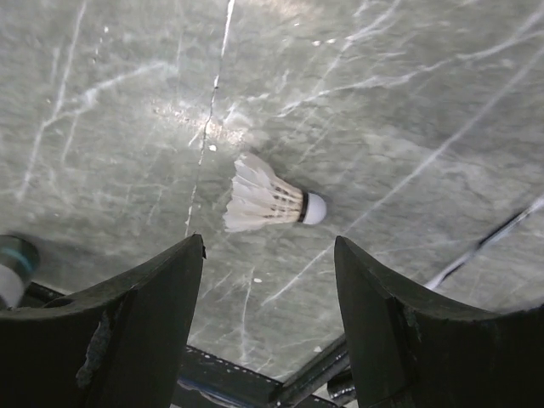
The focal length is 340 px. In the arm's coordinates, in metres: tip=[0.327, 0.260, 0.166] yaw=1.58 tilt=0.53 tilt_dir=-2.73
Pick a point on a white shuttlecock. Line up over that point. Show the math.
White shuttlecock: pixel (263, 200)
Going straight down, the gripper lands at: (312, 160)
Offset right in the picture ≈ -0.030 m
Offset up in the picture ≈ -0.021 m
Picture right, in the arm's axes = (cos(yaw), sin(yaw)) = (cos(1.58), sin(1.58)) = (-0.009, 1.000)
Picture up, in the arm's axes = (-sin(yaw), cos(yaw)) = (-1.000, -0.009)
Move = offset right · picture right + offset up · picture up = -0.030 · (-0.009, 1.000) + (-0.021) · (-1.000, -0.009) = (0.021, -0.030) m
New position = tip + move = (0.327, 0.260) + (0.021, -0.030) = (0.348, 0.230) m
Length of the move = √(0.021² + (-0.030)²) = 0.037 m
Already lined up (within 0.02 m)? 0.037 ≥ 0.02, so no
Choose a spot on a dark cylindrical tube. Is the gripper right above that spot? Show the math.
Dark cylindrical tube: pixel (19, 258)
Going straight down, the gripper lands at: (312, 160)
Offset right in the picture ≈ -0.324 m
Offset up in the picture ≈ -0.127 m
Picture right, in the arm's axes = (cos(yaw), sin(yaw)) = (cos(1.58), sin(1.58)) = (-0.009, 1.000)
Picture up, in the arm's axes = (-sin(yaw), cos(yaw)) = (-1.000, -0.009)
Move = offset right · picture right + offset up · picture up = -0.324 · (-0.009, 1.000) + (-0.127) · (-1.000, -0.009) = (0.130, -0.323) m
New position = tip + move = (0.327, 0.260) + (0.130, -0.323) = (0.457, -0.063) m
Length of the move = √(0.130² + (-0.323)²) = 0.348 m
Lined up (within 0.02 m)? 0.348 ≥ 0.02, so no
